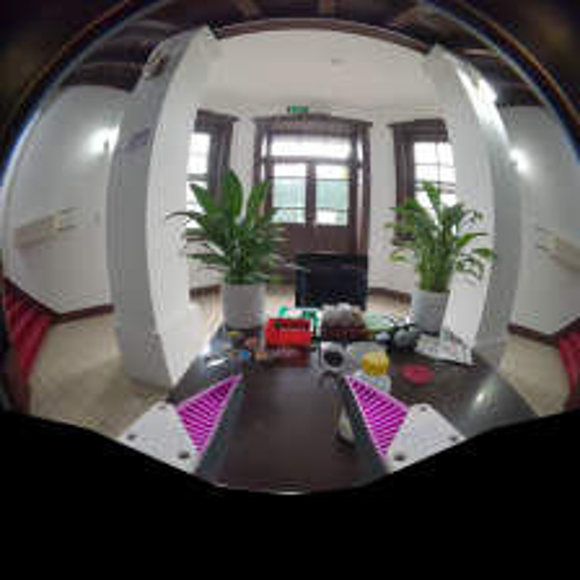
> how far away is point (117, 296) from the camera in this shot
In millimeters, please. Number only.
1201
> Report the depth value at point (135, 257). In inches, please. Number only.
43.8
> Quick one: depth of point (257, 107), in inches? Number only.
111.5
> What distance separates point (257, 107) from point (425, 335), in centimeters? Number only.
399.3
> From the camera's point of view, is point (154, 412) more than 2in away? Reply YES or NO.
YES
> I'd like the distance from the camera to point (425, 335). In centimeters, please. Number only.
70.4
